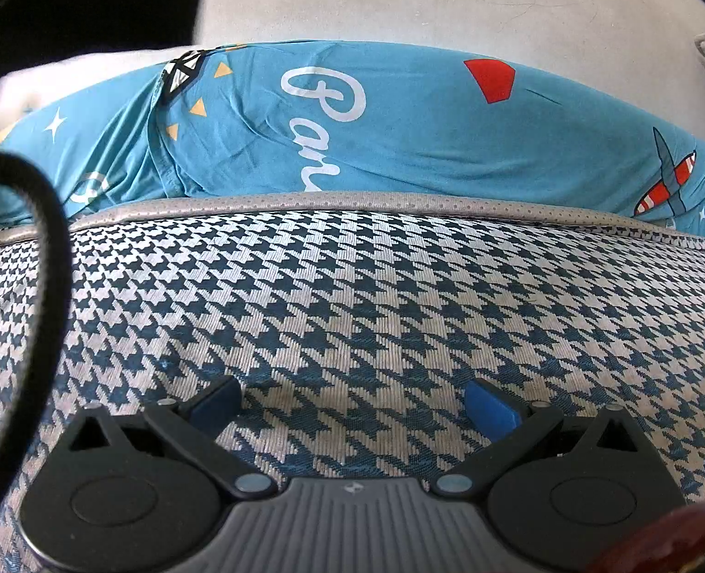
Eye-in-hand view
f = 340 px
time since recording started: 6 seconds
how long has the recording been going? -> it's been going for 6 seconds.
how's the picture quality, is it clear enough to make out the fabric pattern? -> yeah, it's evenly lit and the fabric pattern is pretty sharp, though the dark things at the left edge are blurry.
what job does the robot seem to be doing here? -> unclear, maybe tidying a bed
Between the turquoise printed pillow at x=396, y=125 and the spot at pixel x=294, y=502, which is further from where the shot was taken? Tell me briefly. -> The turquoise printed pillow at x=396, y=125 is deeper.
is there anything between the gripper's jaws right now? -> no object, they're open
